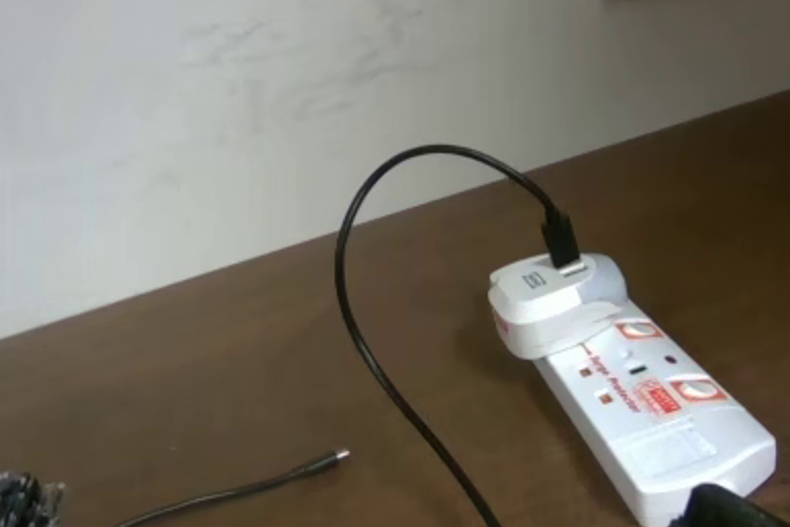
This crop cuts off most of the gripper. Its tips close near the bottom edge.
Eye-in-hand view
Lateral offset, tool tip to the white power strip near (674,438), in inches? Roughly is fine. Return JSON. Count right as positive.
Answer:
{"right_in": 5}
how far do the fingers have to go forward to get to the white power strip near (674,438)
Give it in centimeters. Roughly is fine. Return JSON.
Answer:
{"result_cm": 16}
